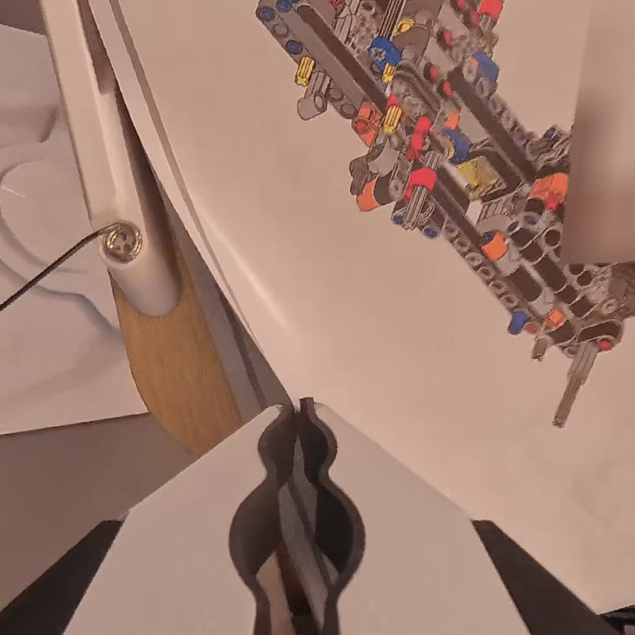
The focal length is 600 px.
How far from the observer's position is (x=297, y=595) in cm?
36.0

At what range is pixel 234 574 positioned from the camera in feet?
0.252

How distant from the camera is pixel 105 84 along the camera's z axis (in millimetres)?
185

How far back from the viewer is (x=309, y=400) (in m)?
0.136

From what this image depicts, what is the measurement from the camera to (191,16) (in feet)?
0.597

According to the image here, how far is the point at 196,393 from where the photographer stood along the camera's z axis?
0.181m

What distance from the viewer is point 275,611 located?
34.8 cm

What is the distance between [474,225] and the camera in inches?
6.72

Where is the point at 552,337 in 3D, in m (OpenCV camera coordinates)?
(0.063, 0.008, 0.166)

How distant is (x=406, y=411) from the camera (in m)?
0.164
